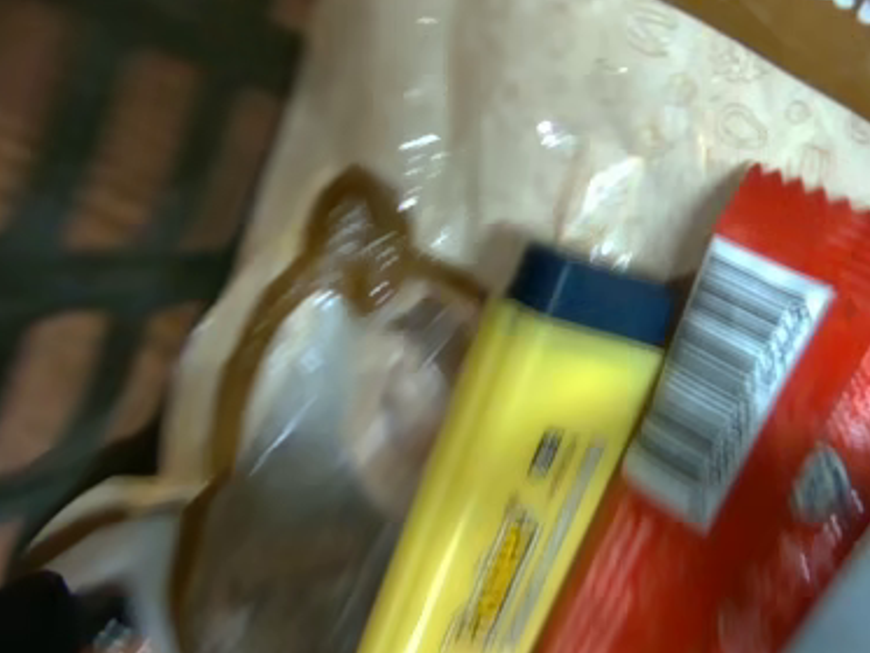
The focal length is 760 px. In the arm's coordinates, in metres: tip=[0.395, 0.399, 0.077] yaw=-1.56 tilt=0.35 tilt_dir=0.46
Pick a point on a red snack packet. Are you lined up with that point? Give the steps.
Red snack packet: pixel (847, 320)
Spot straight below the gripper: (484, 588)
Error right in the image ≈ 0.043 m
Error up in the image ≈ 0.038 m
Image right, in the arm's axes = (cos(yaw), sin(yaw)) = (cos(-1.56), sin(-1.56)) = (0.011, -1.000)
Image up, in the arm's axes = (-sin(yaw), cos(yaw)) = (1.000, 0.011)
Move = error right × image right + error up × image up = 0.043 × (0.011, -1.000) + 0.038 × (1.000, 0.011) = (0.038, -0.043) m
New position = tip + move = (0.395, 0.399) + (0.038, -0.043) = (0.433, 0.356) m
Length of the move = √(0.038² + (-0.043)²) = 0.057 m
Lined up (within 0.02 m)? 0.057 ≥ 0.02, so no
